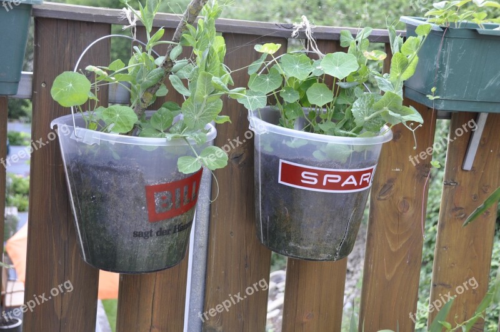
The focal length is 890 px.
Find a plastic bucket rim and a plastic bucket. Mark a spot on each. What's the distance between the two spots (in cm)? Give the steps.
Plastic bucket rim: pixel (127, 138), depth: about 152.8 cm
Plastic bucket: pixel (129, 197), depth: about 156.3 cm
Offset in the image plane: about 10.3 cm
Depth offset = 156.3 - 152.8 = 3.5 cm
Straight-line distance = sqrt(offset in the image plane^2 + depth offset^2) = sqrt(10.3^2 + 3.5^2) = 10.9 cm
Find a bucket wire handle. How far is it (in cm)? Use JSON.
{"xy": [87, 49], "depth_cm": 166.4}
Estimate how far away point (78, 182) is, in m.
1.582
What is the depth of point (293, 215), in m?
1.673
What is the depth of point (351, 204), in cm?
166.9
